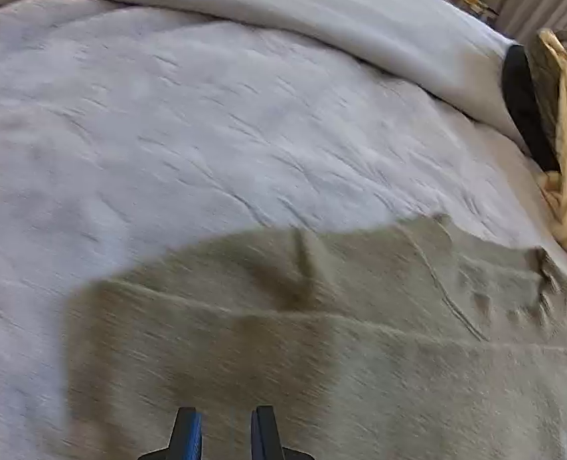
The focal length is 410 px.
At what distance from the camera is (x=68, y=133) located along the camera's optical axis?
205 mm

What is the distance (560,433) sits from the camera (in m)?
0.210

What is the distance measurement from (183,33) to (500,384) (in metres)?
0.353

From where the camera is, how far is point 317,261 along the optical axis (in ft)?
0.668

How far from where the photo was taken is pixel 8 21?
26.2 centimetres

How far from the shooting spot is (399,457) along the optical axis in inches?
6.22

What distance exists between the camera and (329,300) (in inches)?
7.57

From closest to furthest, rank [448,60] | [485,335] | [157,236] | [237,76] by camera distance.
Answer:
[157,236]
[485,335]
[237,76]
[448,60]

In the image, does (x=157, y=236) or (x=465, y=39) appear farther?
(x=465, y=39)

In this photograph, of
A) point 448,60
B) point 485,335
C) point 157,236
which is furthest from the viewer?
point 448,60

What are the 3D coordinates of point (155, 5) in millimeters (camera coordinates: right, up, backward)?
(-112, 224, -344)

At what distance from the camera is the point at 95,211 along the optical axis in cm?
18.0

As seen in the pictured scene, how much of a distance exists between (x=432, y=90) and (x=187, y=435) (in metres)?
0.453

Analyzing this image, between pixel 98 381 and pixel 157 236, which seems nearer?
pixel 98 381

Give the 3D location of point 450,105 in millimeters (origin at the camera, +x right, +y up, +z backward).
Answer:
(202, 155, -452)

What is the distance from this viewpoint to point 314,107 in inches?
12.23

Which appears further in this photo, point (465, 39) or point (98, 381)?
point (465, 39)

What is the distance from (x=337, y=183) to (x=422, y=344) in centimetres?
11.2

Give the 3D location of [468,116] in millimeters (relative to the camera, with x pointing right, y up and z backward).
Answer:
(229, 148, -460)

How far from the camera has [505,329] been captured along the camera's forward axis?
9.43 inches

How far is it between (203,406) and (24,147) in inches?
6.47

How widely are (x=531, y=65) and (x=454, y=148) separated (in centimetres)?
26.8

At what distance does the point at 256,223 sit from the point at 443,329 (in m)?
0.118
